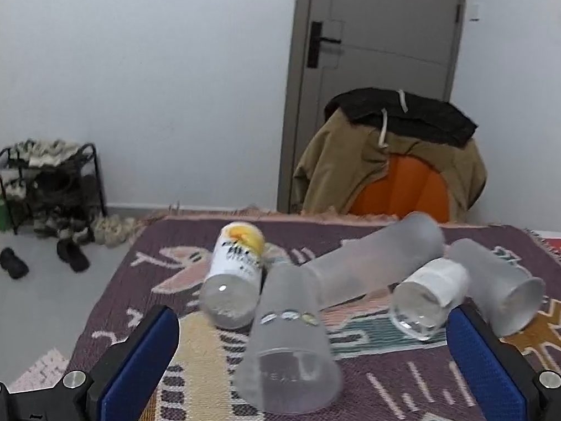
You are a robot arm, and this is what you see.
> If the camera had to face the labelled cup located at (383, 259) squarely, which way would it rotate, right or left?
right
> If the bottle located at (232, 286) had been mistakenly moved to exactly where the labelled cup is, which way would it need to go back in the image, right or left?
left
